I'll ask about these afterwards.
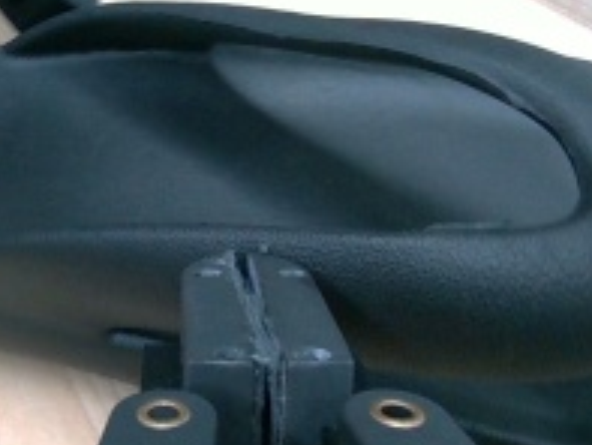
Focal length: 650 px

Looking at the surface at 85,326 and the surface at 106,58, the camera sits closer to the surface at 85,326.
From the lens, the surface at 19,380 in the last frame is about 15.2 centimeters away.
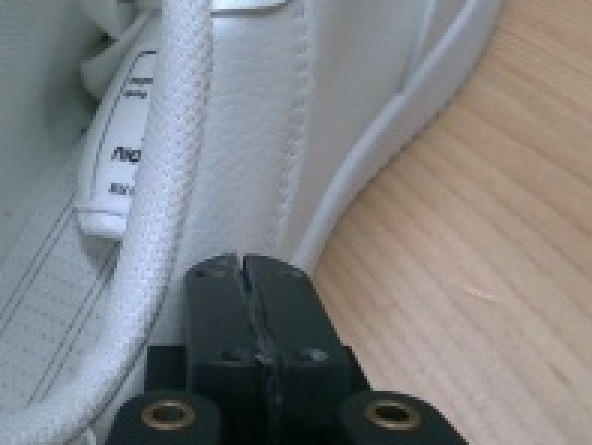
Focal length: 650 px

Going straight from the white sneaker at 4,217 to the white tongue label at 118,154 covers 4.0 centimeters.
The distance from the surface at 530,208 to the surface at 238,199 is 8.9 centimeters.
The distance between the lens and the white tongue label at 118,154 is 17.1 centimeters.
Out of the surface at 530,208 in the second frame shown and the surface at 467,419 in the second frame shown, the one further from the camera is the surface at 530,208 in the second frame shown.
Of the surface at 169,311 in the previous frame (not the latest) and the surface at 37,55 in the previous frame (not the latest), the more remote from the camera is the surface at 37,55 in the previous frame (not the latest).
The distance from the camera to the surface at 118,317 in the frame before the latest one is 12.5 centimeters.
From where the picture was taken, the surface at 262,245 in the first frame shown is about 10.2 centimeters away.
